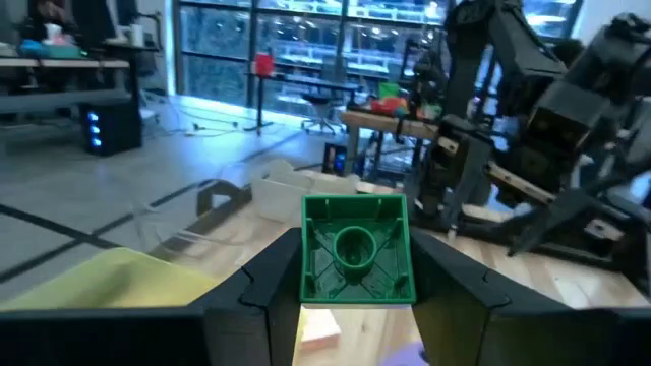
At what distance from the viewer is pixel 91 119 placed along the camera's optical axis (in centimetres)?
302.5

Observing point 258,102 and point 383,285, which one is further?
point 258,102

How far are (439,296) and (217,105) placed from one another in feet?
17.651

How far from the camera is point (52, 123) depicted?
3147 millimetres

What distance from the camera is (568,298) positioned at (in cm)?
50.7

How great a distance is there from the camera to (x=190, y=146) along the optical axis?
142.51 inches

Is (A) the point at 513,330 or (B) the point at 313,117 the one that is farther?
(B) the point at 313,117

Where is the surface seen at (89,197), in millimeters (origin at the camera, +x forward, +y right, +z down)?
(2332, -1705, 84)

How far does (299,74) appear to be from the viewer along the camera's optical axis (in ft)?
14.513

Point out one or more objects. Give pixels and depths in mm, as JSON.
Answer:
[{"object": "single green brick", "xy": [356, 250], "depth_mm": 102}]

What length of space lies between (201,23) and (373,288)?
5.526 m

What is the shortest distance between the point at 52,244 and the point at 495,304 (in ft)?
7.745

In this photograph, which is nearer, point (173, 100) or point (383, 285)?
point (383, 285)

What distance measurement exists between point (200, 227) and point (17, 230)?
2.084 meters

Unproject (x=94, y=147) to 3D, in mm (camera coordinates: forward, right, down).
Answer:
(3104, -2221, -363)

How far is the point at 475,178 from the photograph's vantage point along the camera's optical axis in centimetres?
29.7

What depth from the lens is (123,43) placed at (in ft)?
12.027

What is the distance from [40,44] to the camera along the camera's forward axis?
270.9cm
